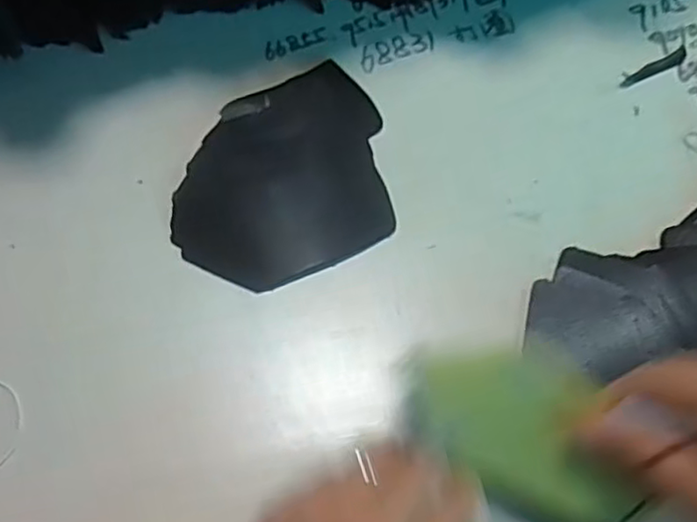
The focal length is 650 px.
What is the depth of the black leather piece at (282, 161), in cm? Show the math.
Endpoints: (169, 221), (381, 129)
Real span ≈ 15.2 cm
Span in the image = √((381 − 169)² + (221 − 129)²) = 231 px
Depth = focal length × real span ÷ span in the image = 650 × 15.2 ÷ 231 = 42.8 cm
